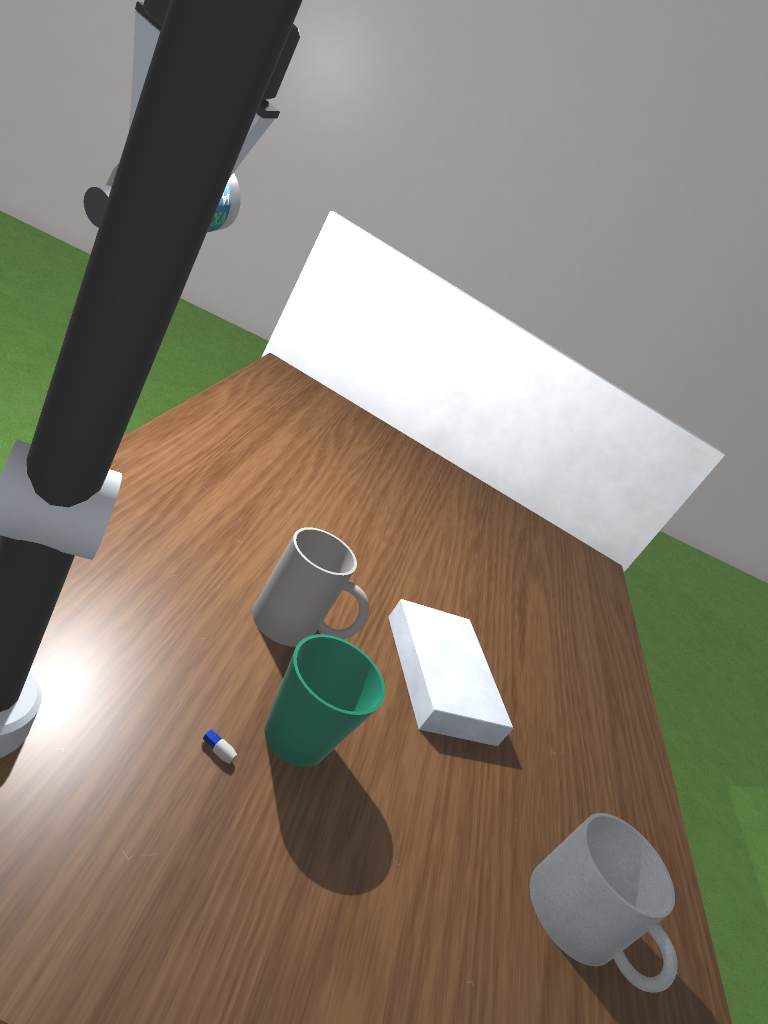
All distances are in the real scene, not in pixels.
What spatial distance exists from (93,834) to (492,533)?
822 mm

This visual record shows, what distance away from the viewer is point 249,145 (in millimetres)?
550

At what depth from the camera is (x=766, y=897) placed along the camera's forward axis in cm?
189.3

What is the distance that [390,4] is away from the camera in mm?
2741

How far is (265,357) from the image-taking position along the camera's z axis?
4.259ft

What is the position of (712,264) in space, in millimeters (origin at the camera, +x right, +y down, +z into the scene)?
(1554, -1171, 3358)

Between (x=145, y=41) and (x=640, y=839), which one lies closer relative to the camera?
(x=145, y=41)

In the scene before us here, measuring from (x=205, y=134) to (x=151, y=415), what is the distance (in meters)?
2.15

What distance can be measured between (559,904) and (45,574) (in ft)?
1.55

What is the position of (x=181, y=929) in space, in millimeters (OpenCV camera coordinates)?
(-127, 261, 444)

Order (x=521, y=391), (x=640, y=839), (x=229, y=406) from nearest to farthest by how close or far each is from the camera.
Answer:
1. (x=640, y=839)
2. (x=229, y=406)
3. (x=521, y=391)

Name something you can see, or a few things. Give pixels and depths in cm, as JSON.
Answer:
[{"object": "cup", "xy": [312, 719], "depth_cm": 55.2}, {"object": "mug", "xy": [596, 907], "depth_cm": 55.4}]

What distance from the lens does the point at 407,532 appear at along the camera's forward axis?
1.03 metres

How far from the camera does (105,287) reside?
0.30 m

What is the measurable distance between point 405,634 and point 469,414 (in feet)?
2.05

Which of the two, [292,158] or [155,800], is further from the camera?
[292,158]

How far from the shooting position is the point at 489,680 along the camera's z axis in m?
0.77

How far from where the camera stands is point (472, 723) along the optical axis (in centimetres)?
71.1
